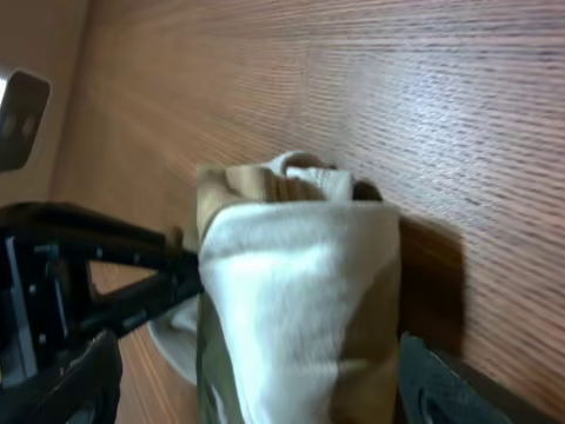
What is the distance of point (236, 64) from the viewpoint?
236mm

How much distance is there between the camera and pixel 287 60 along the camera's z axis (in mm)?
197

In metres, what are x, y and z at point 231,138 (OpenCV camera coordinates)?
(-0.031, -0.044, 0.230)

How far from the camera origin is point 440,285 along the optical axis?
0.124 metres

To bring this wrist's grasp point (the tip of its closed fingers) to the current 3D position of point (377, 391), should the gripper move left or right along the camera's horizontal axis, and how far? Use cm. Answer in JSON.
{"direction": "right", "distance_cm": 3.4}

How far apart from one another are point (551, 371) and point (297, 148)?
0.413 feet

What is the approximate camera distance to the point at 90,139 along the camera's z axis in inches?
19.50

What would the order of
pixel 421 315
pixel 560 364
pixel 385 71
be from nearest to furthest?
pixel 560 364 < pixel 421 315 < pixel 385 71

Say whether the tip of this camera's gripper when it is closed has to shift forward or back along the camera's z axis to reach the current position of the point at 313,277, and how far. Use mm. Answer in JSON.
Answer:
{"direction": "forward", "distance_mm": 22}

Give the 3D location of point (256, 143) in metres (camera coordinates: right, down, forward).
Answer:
(-0.015, -0.038, 0.210)

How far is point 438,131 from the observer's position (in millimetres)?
131

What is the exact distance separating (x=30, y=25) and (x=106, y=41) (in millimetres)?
200

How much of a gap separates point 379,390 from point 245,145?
5.63 inches

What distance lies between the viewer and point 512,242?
4.34 inches

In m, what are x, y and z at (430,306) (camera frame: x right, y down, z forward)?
(0.048, 0.031, 0.126)

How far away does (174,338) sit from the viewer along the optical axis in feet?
0.673

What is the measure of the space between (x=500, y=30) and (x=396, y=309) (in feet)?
0.308

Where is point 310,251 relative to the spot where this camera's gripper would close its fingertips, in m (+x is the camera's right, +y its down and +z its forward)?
(0.012, -0.022, 0.024)

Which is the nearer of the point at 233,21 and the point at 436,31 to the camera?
the point at 436,31

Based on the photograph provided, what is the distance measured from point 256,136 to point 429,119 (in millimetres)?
102

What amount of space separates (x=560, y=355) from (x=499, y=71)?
0.082 metres

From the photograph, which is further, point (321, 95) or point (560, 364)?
point (321, 95)

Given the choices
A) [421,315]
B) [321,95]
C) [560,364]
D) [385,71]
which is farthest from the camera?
[321,95]

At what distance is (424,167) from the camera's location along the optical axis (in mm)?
133

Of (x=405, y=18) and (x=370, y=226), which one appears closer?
(x=370, y=226)

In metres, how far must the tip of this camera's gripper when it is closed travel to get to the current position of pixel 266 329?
0.025

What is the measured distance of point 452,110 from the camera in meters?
0.128
